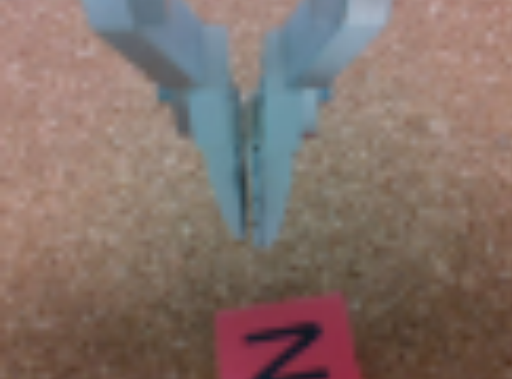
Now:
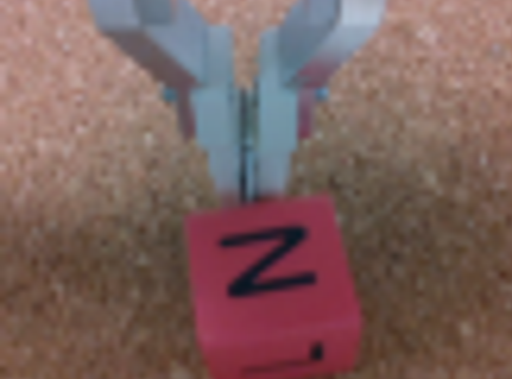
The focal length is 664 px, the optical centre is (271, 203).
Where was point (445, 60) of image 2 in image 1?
[456, 149]
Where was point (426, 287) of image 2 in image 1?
[435, 373]
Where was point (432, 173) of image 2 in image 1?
[443, 261]
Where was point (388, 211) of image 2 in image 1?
[401, 298]
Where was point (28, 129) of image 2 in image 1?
[78, 220]
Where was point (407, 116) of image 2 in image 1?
[420, 205]
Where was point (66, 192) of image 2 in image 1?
[111, 280]
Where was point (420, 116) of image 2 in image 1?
[432, 205]
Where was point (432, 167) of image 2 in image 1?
[442, 255]
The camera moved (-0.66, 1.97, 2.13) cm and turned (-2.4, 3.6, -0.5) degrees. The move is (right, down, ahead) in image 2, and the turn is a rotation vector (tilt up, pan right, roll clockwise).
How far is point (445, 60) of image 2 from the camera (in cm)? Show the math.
Same point in image 1: (456, 149)
Lens distortion: small
Without the rotation = (456, 149) rotated by (2.4, -3.6, 0.5) degrees = (413, 123)
Shift in y = 123 - 60 = 63 px
Pixels from centre = 123 - 203 = -80 px
Depth = (focal length × move down - pixels from centre × move ahead) / shift = (664 × 1.97 - (-80) × 2.13) / 63 = (1308.08 - (-170.4)) / 63 = 1478.48 / 63 = 23.5 cm
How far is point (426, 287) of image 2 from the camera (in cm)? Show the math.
Same point in image 1: (435, 373)
Lens distortion: small
Without the rotation = (435, 373) rotated by (2.4, -3.6, 0.5) degrees = (389, 343)
Shift in y = 343 - 287 = 56 px
Pixels from centre = 343 - 203 = 140 px
Depth = (focal length × move down - pixels from centre × move ahead) / shift = (664 × 1.97 - 140 × 2.13) / 56 = (1308.08 - 298.2) / 56 = 1009.88 / 56 = 18.0 cm
